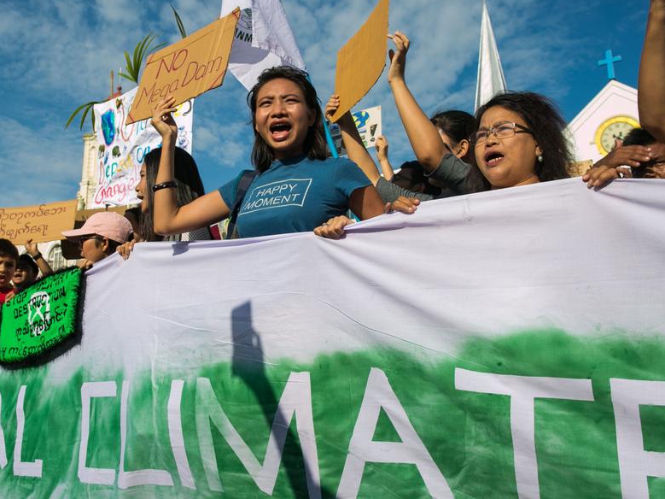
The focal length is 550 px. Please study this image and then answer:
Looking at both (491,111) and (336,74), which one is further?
(336,74)

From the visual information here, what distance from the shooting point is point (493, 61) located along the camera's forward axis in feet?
40.7

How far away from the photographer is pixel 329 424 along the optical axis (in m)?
1.82

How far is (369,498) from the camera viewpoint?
1.71 meters

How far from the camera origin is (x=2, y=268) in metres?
3.33

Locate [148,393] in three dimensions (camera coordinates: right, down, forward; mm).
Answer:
(-757, 591, 2237)

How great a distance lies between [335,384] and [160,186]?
1.20m

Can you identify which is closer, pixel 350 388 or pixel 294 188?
pixel 350 388

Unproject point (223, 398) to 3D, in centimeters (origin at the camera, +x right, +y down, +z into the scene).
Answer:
(-41, 56, 207)

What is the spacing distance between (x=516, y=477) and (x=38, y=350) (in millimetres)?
2283

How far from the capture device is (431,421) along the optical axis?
1666 mm

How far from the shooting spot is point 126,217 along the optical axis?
3.63m

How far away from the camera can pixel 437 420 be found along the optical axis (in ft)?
5.44

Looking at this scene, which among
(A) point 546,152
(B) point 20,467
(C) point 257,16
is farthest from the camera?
(C) point 257,16

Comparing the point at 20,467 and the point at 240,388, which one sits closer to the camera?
the point at 240,388

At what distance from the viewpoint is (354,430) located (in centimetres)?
178

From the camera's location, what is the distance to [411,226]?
1.87 m

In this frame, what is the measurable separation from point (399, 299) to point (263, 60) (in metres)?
3.05

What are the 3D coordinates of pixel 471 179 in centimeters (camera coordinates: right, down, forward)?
(53, -27, 211)

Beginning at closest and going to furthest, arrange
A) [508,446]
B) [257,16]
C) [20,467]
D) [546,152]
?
[508,446]
[546,152]
[20,467]
[257,16]

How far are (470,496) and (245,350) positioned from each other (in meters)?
0.93

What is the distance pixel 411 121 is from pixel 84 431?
6.36ft

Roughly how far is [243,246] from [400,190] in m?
0.77
